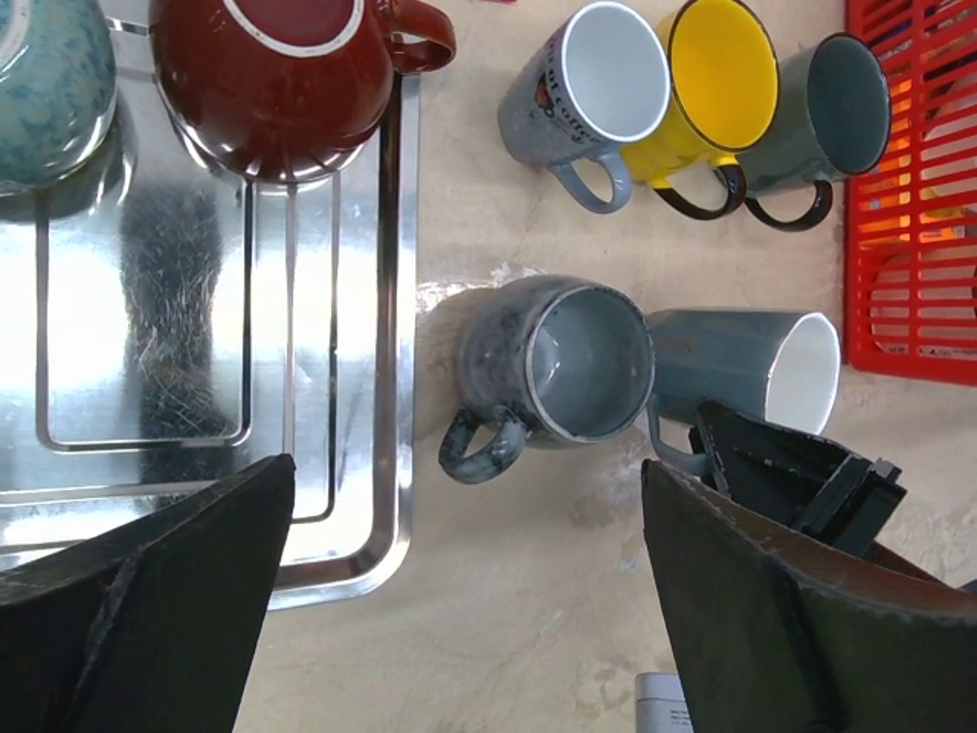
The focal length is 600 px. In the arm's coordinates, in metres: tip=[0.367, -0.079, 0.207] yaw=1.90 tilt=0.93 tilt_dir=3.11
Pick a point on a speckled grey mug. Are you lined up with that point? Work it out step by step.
Speckled grey mug: pixel (557, 355)
Going straight down, the gripper lands at: (325, 419)
Error right in the image ≈ 0.141 m
Error up in the image ≈ 0.038 m
Image right, in the arm's axes = (cos(yaw), sin(yaw)) = (cos(1.90), sin(1.90)) = (-0.323, 0.946)
Image up, in the arm's axes = (-sin(yaw), cos(yaw)) = (-0.946, -0.323)
Move = error right × image right + error up × image up = 0.141 × (-0.323, 0.946) + 0.038 × (-0.946, -0.323) = (-0.081, 0.121) m
Target = tip + move = (0.367, -0.079) + (-0.081, 0.121) = (0.286, 0.042) m
Length of the move = √((-0.081)² + 0.121²) = 0.146 m
Lined up (within 0.02 m)? 0.146 ≥ 0.02, so no
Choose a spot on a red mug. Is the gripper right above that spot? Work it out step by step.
Red mug: pixel (277, 84)
Going straight down, the gripper lands at: (325, 419)
Error right in the image ≈ -0.034 m
Error up in the image ≈ 0.142 m
Image right, in the arm's axes = (cos(yaw), sin(yaw)) = (cos(1.90), sin(1.90)) = (-0.323, 0.946)
Image up, in the arm's axes = (-sin(yaw), cos(yaw)) = (-0.946, -0.323)
Move = error right × image right + error up × image up = -0.034 × (-0.323, 0.946) + 0.142 × (-0.946, -0.323) = (-0.123, -0.078) m
Target = tip + move = (0.367, -0.079) + (-0.123, -0.078) = (0.244, -0.157) m
Length of the move = √((-0.123)² + (-0.078)²) = 0.146 m
Lined up (within 0.02 m)? 0.146 ≥ 0.02, so no
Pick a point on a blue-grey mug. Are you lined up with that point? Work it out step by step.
Blue-grey mug: pixel (55, 46)
Going straight down, the gripper lands at: (325, 419)
Error right in the image ≈ -0.106 m
Error up in the image ≈ 0.133 m
Image right, in the arm's axes = (cos(yaw), sin(yaw)) = (cos(1.90), sin(1.90)) = (-0.323, 0.946)
Image up, in the arm's axes = (-sin(yaw), cos(yaw)) = (-0.946, -0.323)
Move = error right × image right + error up × image up = -0.106 × (-0.323, 0.946) + 0.133 × (-0.946, -0.323) = (-0.092, -0.143) m
Target = tip + move = (0.367, -0.079) + (-0.092, -0.143) = (0.275, -0.222) m
Length of the move = √((-0.092)² + (-0.143)²) = 0.170 m
Lined up (within 0.02 m)? 0.170 ≥ 0.02, so no
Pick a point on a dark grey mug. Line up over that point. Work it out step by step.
Dark grey mug: pixel (791, 156)
Going straight down, the gripper lands at: (325, 419)
Error right in the image ≈ 0.284 m
Error up in the image ≈ 0.169 m
Image right, in the arm's axes = (cos(yaw), sin(yaw)) = (cos(1.90), sin(1.90)) = (-0.323, 0.946)
Image up, in the arm's axes = (-sin(yaw), cos(yaw)) = (-0.946, -0.323)
Move = error right × image right + error up × image up = 0.284 × (-0.323, 0.946) + 0.169 × (-0.946, -0.323) = (-0.252, 0.214) m
Target = tip + move = (0.367, -0.079) + (-0.252, 0.214) = (0.115, 0.135) m
Length of the move = √((-0.252)² + 0.214²) = 0.331 m
Lined up before moving (within 0.02 m)? 0.331 ≥ 0.02, so no
